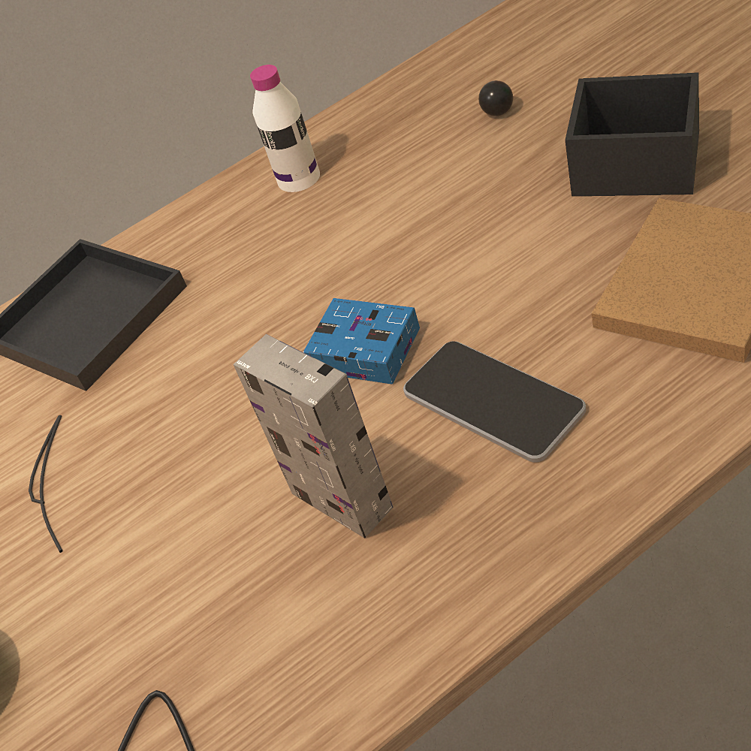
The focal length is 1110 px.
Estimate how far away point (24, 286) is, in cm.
256.5
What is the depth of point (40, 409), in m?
1.114
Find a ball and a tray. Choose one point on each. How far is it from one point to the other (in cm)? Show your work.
Ball: pixel (496, 98), depth ≈ 125.4 cm
Tray: pixel (85, 312), depth ≈ 119.9 cm
Gap across the image ≈ 51.3 cm
Depth gap = 125.4 - 119.9 = 5.5 cm
Distance = √(gap across the image² + depth gap²) = √(51.3² + 5.5²) = 51.6 cm
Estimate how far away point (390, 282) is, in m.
1.128
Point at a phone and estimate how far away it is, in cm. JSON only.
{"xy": [496, 400], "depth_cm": 97.8}
